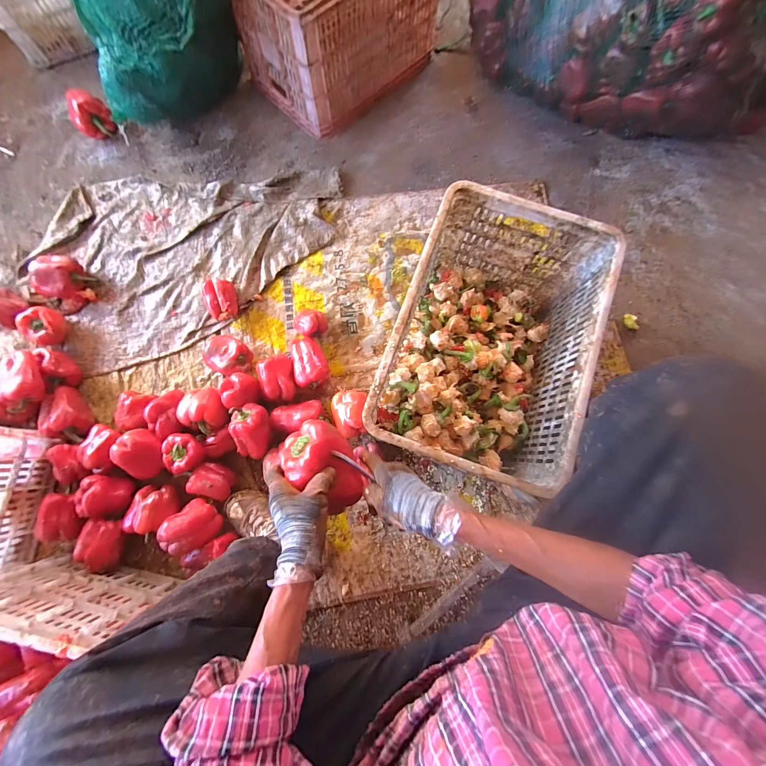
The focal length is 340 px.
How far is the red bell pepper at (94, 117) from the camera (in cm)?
97.1
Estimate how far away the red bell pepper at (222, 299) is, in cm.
86.5
